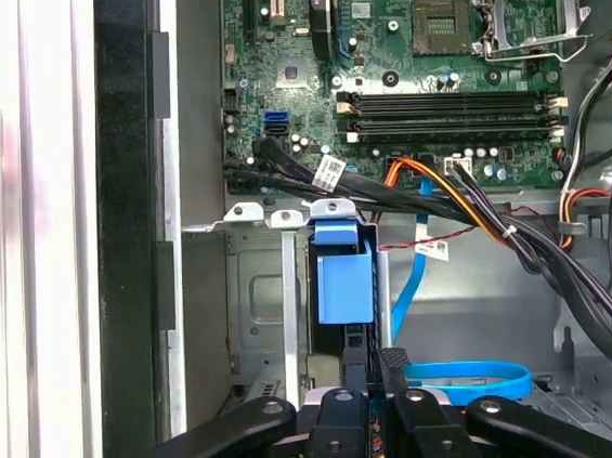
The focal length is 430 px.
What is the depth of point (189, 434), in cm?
9.4
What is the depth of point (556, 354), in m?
0.325
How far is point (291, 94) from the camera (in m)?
0.311
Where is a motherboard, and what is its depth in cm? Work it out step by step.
Location: (357, 63)
Edge pixels: (223, 64), (559, 64)
Apparent size = 559 - 223 = 336 px
Actual size ≈ 24.4 cm
Distance from the camera = focal length × actual size / apparent size = 430 × 24.4 / 336 = 31.2 cm
